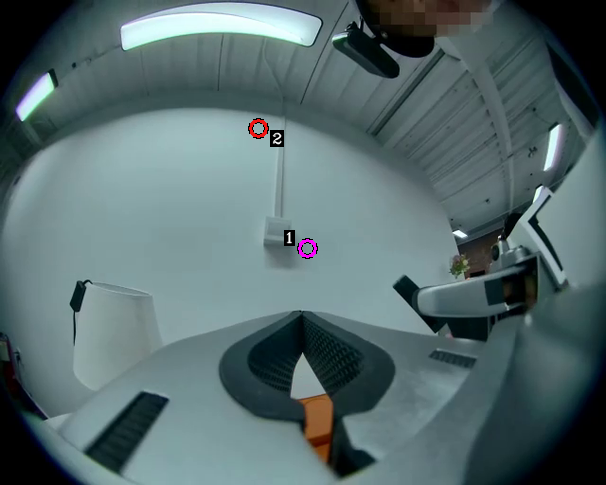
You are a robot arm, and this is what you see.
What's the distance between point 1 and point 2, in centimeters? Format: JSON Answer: {"answer_cm": 75.2}
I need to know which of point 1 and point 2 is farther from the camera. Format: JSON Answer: {"answer": "point 2"}
